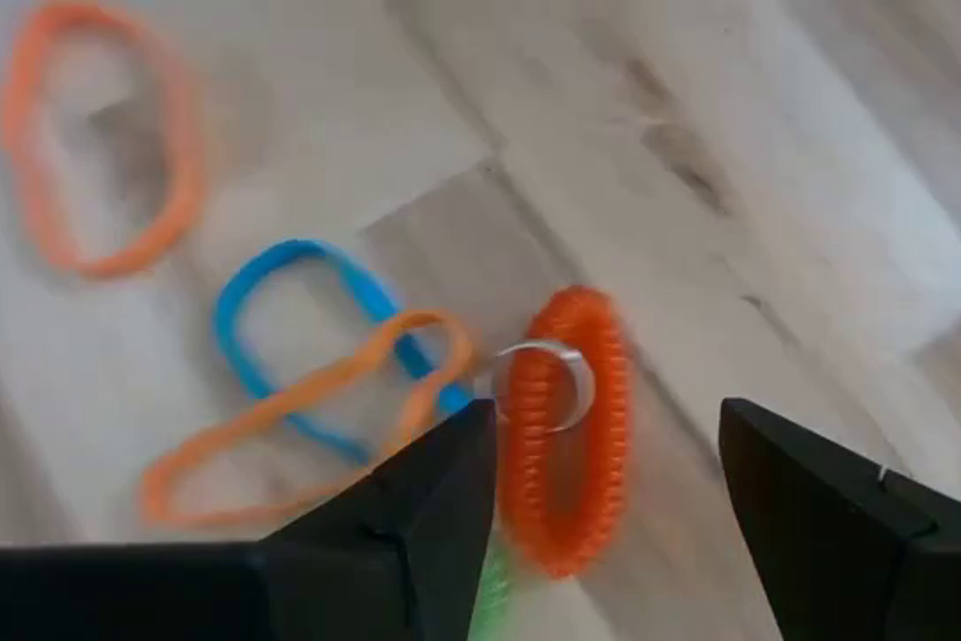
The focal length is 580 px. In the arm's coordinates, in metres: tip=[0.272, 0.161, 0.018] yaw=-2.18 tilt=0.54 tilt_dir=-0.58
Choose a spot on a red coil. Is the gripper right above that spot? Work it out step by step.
Red coil: pixel (563, 536)
Spot straight below the gripper: (614, 417)
Error right in the image: about -0.012 m
Error up in the image: about -0.027 m
Image right, in the arm's axes = (cos(yaw), sin(yaw)) = (cos(-2.18), sin(-2.18)) = (-0.572, -0.820)
Image up, in the arm's axes = (-sin(yaw), cos(yaw)) = (0.820, -0.572)
Move = error right * image right + error up * image up = -0.012 * (-0.572, -0.820) + (-0.027) * (0.820, -0.572) = (-0.015, 0.025) m
New position = tip + move = (0.272, 0.161) + (-0.015, 0.025) = (0.257, 0.186) m
Distance to move = sqrt((-0.015)^2 + 0.025^2) = 0.029 m
Lined up (within 0.02 m)? 0.029 >= 0.02, so no
